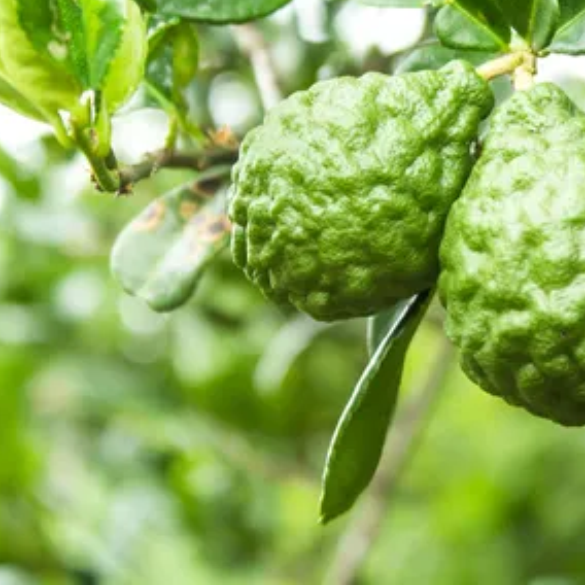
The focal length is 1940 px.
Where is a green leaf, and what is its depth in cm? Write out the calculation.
Pixel: (369, 415)
Opposite edges: (326, 522), (425, 291)
Size in the image = √((425 − 326)² + (522 − 291)²) = 251 px
Physical size ≈ 5.4 cm
Depth = focal length × physical size ÷ size in the image = 1940 × 5.4 ÷ 251 = 41.7 cm
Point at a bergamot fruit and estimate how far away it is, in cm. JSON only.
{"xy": [575, 266], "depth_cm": 38.3}
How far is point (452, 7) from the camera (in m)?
0.431
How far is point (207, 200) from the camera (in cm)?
47.9
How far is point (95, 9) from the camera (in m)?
0.387
